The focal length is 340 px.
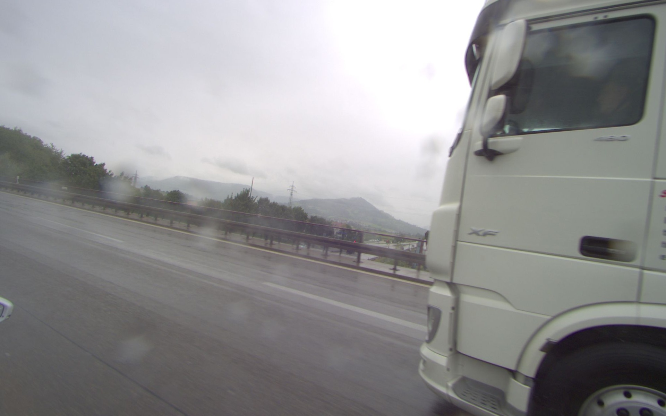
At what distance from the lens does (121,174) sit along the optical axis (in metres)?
52.3

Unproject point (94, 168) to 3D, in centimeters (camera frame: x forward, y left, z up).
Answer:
(5064, 3556, 701)

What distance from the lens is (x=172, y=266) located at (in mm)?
7556

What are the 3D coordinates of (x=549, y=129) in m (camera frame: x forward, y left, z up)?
(2.20, -1.39, 0.54)

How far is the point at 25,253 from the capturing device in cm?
692

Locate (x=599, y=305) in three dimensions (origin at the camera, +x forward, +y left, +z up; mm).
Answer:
(2027, -1569, -503)

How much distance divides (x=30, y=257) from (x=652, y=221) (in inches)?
353

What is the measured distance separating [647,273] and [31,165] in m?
62.1

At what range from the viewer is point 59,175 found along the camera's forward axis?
5528 cm

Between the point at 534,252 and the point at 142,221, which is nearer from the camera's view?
the point at 534,252

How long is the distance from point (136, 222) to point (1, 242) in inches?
369

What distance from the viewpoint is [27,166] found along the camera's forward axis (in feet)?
150

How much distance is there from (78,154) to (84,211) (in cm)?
5098

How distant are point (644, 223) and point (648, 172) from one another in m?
0.28

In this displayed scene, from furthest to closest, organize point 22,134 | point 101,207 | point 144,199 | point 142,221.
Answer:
point 22,134
point 101,207
point 144,199
point 142,221

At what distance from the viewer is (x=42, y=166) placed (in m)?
46.7

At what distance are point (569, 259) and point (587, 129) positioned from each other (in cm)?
75

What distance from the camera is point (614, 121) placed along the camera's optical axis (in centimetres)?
200

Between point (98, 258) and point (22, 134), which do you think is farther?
point (22, 134)

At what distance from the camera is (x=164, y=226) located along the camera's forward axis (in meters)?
16.0

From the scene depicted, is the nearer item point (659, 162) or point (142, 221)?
point (659, 162)

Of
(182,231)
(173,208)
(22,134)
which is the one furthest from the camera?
(22,134)

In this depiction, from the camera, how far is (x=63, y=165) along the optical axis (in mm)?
57221
